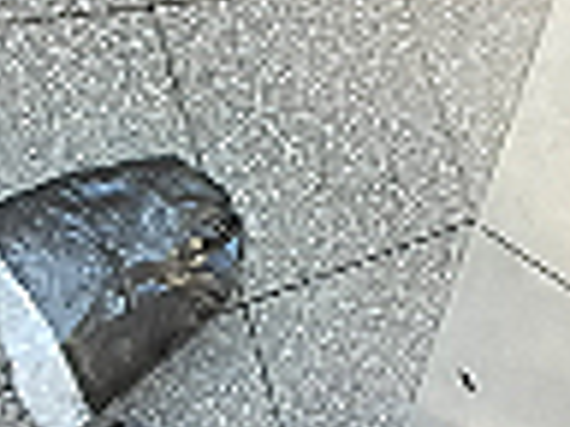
The black trash bag @ (127, 246) is at a depth of 712 millimetres.
Of the paving @ (329, 127) and the point at (555, 139), the one in front from the camera's view is the paving @ (329, 127).
From the camera's viewpoint, the farther of the point at (400, 44) and the point at (139, 299) is the point at (400, 44).
The point at (483, 346) has a depth from the camera of 1189 millimetres.
